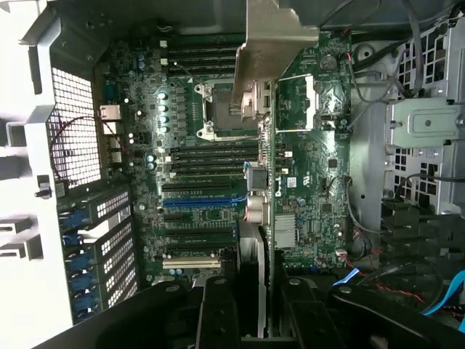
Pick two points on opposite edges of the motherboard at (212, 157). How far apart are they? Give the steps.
True size ~ 29.8 cm
Edges: (113, 164), (348, 148)
Apparent size = sqrt((348 - 113)**2 + (164 - 148)**2) = 236 px
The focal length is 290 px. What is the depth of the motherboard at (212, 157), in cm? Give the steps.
Depth = focal length * true size / apparent size = 290 * 29.8 / 236 = 36.6 cm
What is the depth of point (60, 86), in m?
0.263
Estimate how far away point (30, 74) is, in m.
0.227
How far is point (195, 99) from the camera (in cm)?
35.7
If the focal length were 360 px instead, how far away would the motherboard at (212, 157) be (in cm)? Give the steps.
Depth = focal length * true size / apparent size = 360 * 29.8 / 236 = 45.5 cm
